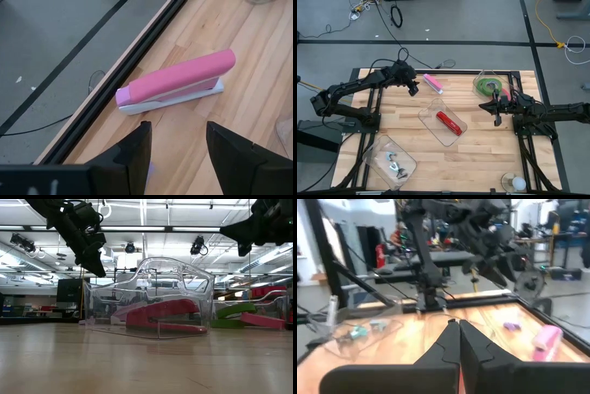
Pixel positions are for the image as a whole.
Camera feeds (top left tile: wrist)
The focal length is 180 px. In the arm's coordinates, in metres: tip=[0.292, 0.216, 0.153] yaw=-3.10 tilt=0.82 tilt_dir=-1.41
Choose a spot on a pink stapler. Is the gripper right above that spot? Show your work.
Pink stapler: at (175, 81)
Going straight down, the gripper lands at: (186, 163)
Gap right in the image ~ -0.006 m
Gap up in the image ~ 0.094 m
Image right, in the arm's axes = (cos(yaw), sin(yaw)) = (cos(-3.10), sin(-3.10)) = (-0.999, -0.042)
Image up, in the arm's axes = (-sin(yaw), cos(yaw)) = (0.042, -0.999)
Move = gap right * image right + gap up * image up = -0.006 * (-0.999, -0.042) + 0.094 * (0.042, -0.999) = (0.010, -0.094) m
Target = tip + move = (0.292, 0.216) + (0.010, -0.094) = (0.302, 0.122) m
Distance to move = sqrt(0.010**2 + (-0.094)**2) = 0.095 m
Lined up (within 0.02 m)? 0.095 >= 0.02, so no
